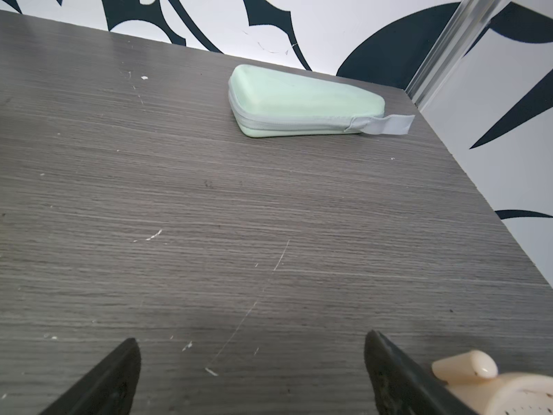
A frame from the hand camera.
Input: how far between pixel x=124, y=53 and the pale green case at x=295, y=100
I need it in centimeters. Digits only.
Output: 25.6
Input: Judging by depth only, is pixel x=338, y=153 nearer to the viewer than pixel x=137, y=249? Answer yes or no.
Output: no
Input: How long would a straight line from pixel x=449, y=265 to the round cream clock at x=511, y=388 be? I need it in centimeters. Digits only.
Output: 10.1
